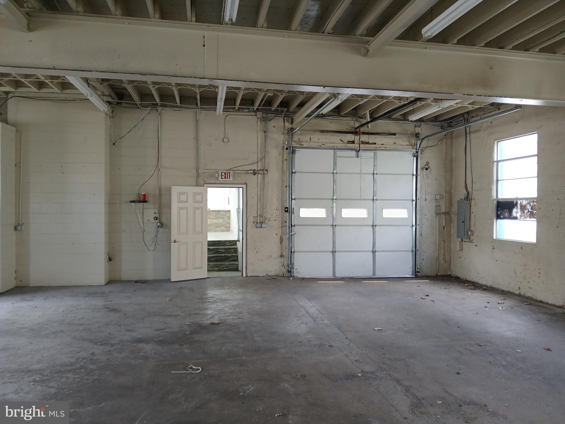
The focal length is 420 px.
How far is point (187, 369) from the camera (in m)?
4.188
